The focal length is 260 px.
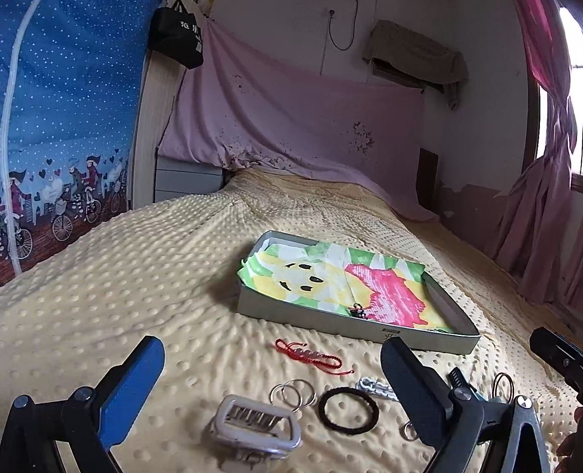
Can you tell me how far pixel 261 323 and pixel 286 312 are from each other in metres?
0.031

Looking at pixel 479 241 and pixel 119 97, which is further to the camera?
pixel 479 241

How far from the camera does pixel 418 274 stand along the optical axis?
502 mm

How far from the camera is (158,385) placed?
157 mm

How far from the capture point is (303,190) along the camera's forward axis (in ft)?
4.360

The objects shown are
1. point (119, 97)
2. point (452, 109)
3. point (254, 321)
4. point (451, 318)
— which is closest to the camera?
point (254, 321)

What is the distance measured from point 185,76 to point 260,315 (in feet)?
5.581

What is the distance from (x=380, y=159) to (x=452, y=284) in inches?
52.93

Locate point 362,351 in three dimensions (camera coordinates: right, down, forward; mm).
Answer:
(79, 123, 256)

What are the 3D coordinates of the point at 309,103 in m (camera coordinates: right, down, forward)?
(0.133, -0.917, 1.619)

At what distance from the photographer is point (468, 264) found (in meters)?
0.959

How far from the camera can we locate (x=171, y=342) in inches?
8.07

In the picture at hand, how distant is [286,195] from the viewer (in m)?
1.096

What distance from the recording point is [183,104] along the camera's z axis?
1356 millimetres

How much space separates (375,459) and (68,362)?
261 mm

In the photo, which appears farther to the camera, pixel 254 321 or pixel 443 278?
pixel 443 278

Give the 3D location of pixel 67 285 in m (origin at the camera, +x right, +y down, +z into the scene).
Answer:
(-0.260, 0.049, 0.216)

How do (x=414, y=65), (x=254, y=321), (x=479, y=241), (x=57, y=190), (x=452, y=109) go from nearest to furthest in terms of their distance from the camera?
(x=254, y=321)
(x=57, y=190)
(x=479, y=241)
(x=414, y=65)
(x=452, y=109)

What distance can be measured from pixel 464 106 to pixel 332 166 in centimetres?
119.9

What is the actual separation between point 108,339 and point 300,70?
1.919m

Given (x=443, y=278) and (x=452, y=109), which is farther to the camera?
(x=452, y=109)

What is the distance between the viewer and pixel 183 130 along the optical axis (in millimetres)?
1340

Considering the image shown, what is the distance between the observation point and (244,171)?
4.499ft
